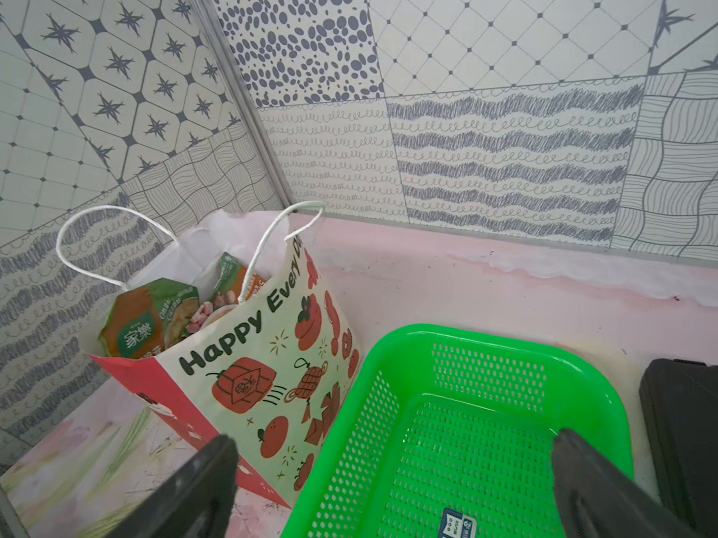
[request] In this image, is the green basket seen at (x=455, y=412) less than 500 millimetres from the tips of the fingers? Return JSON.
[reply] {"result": true}
